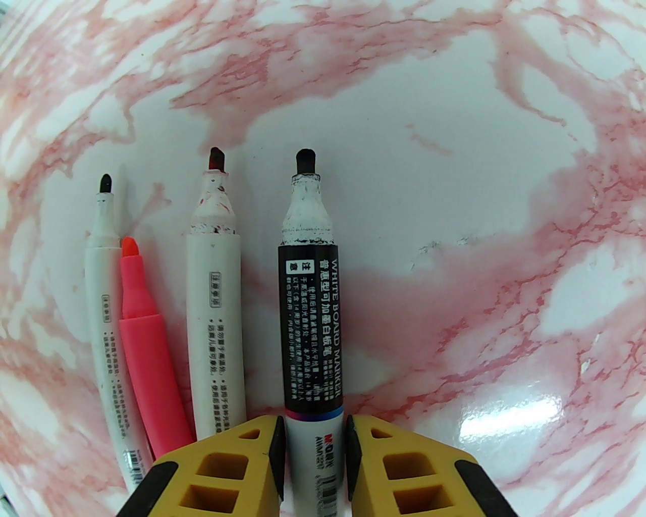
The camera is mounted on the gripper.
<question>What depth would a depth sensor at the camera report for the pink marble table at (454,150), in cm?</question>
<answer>8.7</answer>
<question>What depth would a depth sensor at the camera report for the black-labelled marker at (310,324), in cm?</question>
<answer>7.8</answer>
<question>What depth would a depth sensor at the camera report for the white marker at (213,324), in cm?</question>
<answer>8.7</answer>
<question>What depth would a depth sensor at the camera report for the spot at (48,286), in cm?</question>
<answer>11.9</answer>
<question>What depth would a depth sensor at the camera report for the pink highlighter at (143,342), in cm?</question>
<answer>9.1</answer>
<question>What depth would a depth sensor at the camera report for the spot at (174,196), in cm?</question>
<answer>10.4</answer>
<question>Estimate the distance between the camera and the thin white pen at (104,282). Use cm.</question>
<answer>9.6</answer>
